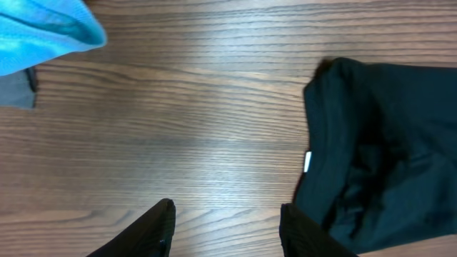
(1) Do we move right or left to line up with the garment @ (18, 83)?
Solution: Left, judging by the image.
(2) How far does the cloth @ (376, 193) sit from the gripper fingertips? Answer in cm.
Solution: I'd put it at 27.7 cm.
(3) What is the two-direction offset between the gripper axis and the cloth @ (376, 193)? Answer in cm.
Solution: You'd move 18.8 cm to the right and 13.1 cm down.
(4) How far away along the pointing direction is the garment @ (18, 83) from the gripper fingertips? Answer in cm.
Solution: Looks like 11.6 cm.
